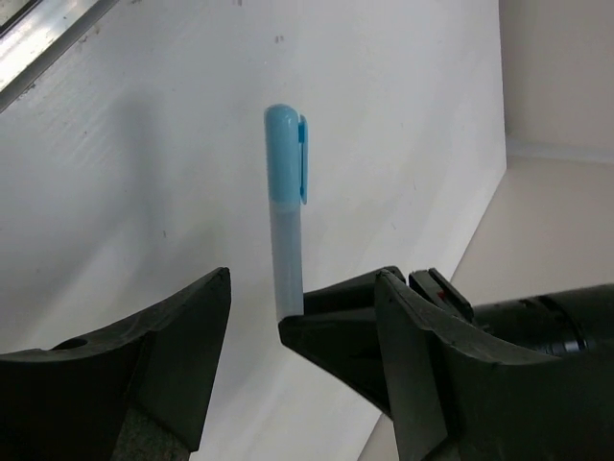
Prompt: I want to know how far the marker at (287, 191) is from the camera.
A: 17.2 cm B: 6.1 cm C: 8.6 cm D: 12.2 cm
Response: A

Prompt: How much farther away does the surface at (556, 60) sit than the surface at (188, 268)?
A: 18.1 cm B: 36.0 cm
Response: B

Prompt: I'd like the distance from the camera to the surface at (130, 374).
A: 3.4 cm B: 14.9 cm C: 7.1 cm
Response: C

Prompt: Check if the surface at (92, 141) is closer to camera than the surface at (336, 35).
A: Yes B: No
Response: A

